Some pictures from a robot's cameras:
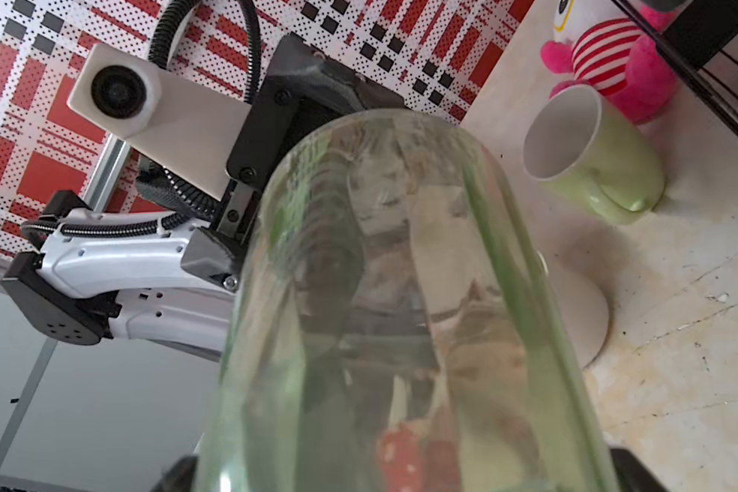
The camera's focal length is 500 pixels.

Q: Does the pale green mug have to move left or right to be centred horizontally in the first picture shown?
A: Left.
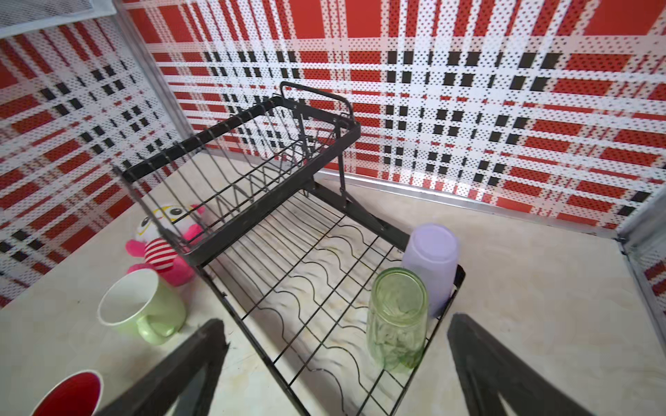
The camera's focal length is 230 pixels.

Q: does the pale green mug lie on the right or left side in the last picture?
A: Left.
